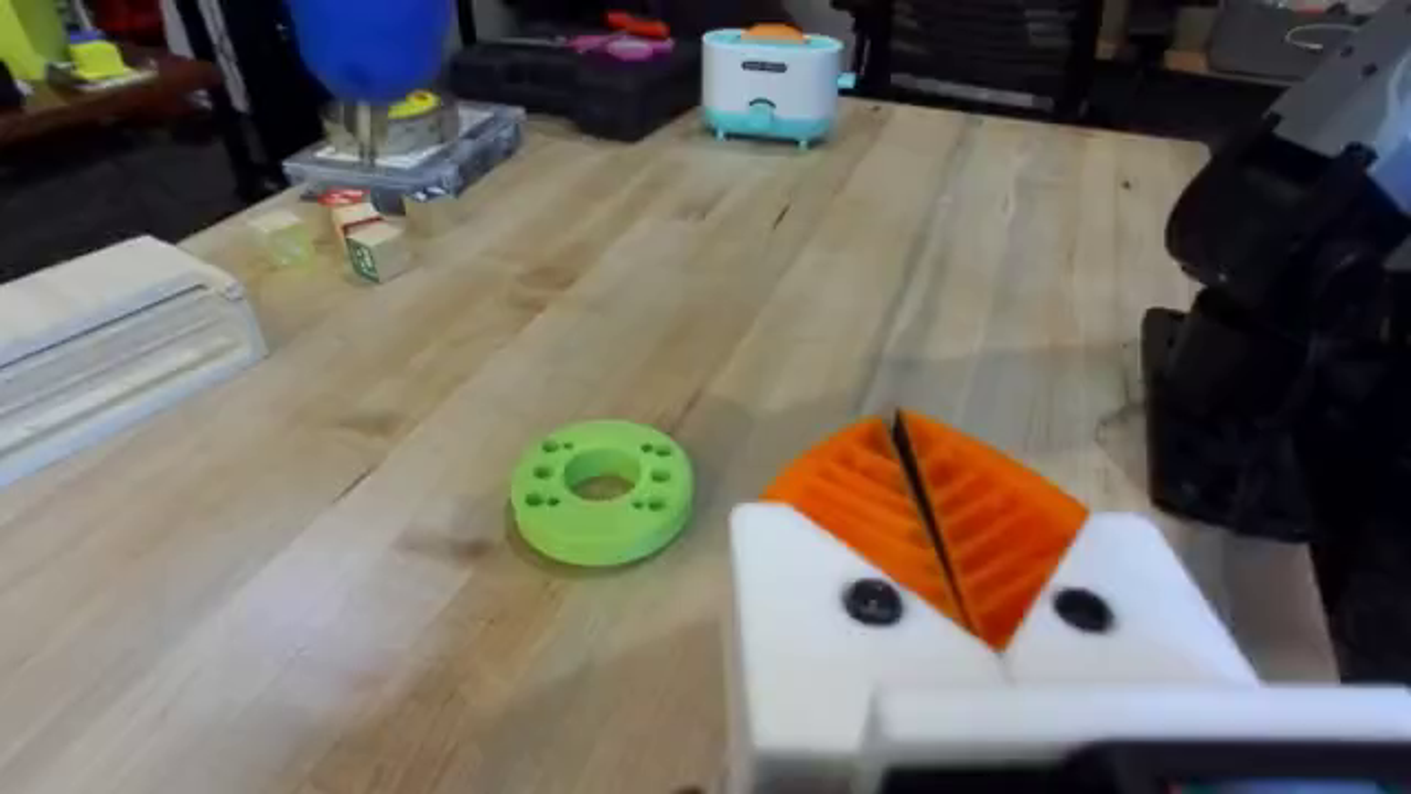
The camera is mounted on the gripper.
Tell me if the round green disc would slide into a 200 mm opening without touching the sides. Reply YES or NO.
YES
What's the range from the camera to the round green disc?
About 406 mm
